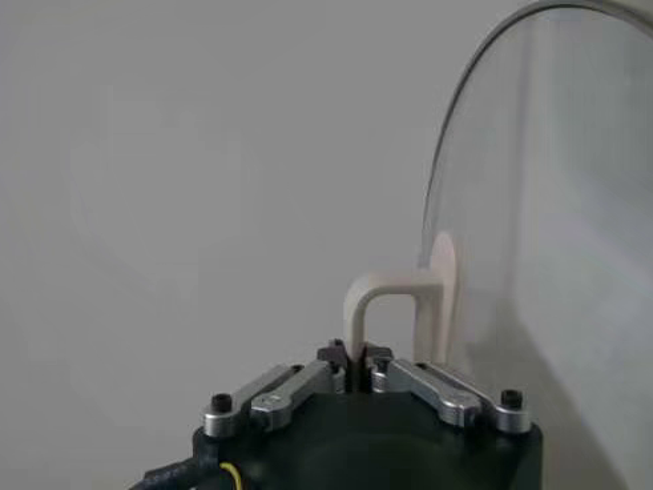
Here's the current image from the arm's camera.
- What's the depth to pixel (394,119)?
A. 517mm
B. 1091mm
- A. 517mm
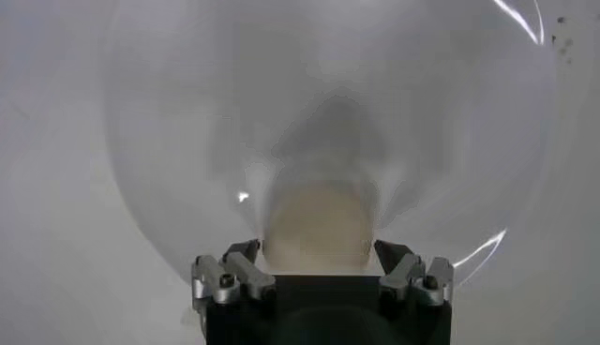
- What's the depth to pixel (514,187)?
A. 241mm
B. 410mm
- A. 241mm
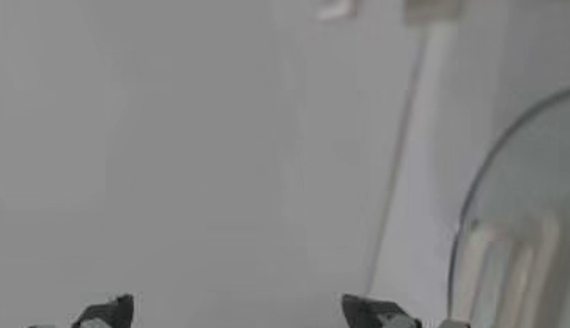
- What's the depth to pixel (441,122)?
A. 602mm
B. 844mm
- A. 602mm
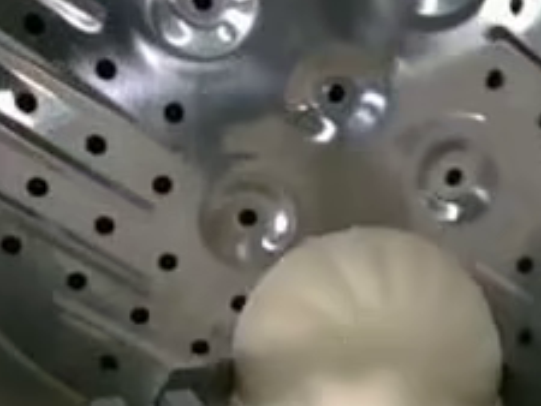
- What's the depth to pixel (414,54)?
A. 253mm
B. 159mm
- A. 253mm
